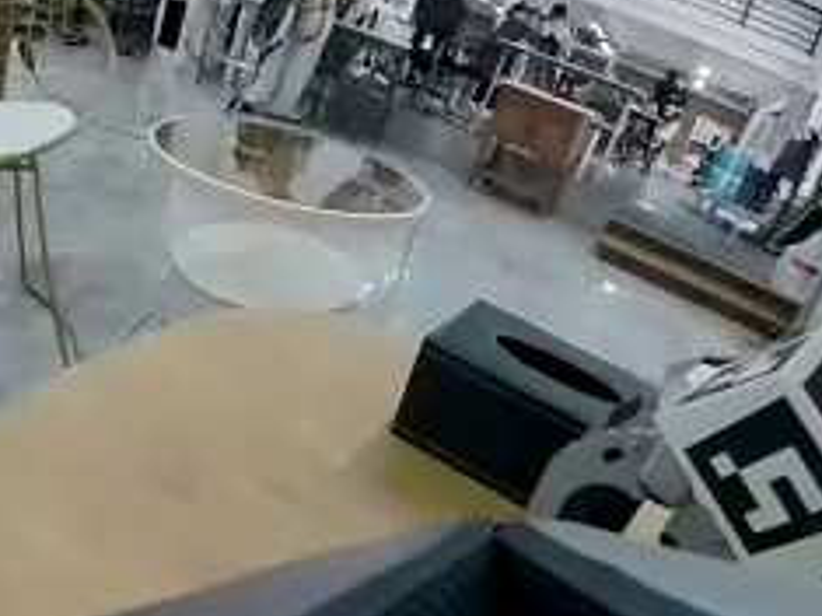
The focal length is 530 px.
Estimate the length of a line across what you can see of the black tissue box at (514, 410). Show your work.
Physical size ~ 13.4 cm
Endpoints: (479, 481), (551, 337)
Size in pixels = sqrt((551 - 479)**2 + (481 - 337)**2) = 161 px
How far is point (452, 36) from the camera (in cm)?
427.4
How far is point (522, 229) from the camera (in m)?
3.130
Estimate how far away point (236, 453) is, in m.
0.344
